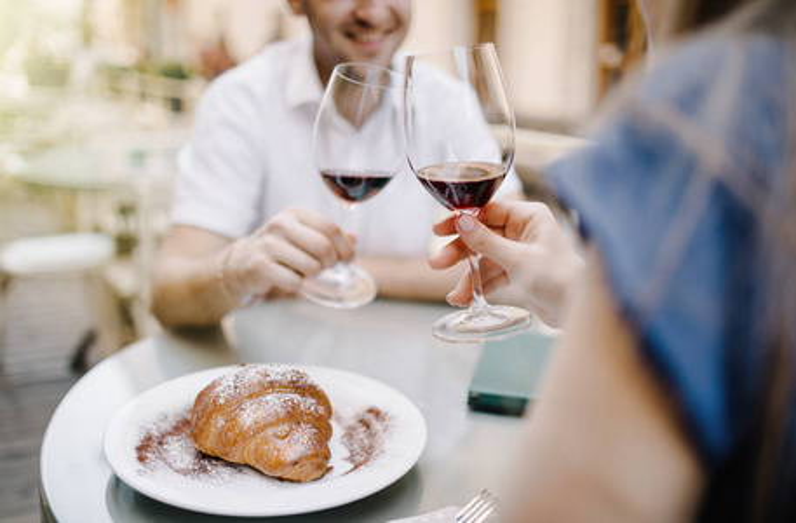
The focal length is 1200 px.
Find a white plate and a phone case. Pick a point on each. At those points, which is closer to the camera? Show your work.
White plate: at (248, 480), depth ~ 89.8 cm
Phone case: at (509, 373), depth ~ 107.6 cm
Depths: 89.8 < 107.6
Closer: white plate
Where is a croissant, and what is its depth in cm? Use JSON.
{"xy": [265, 421], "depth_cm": 90.9}
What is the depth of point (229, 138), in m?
1.576
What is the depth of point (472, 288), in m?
1.090
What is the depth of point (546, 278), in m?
1.010
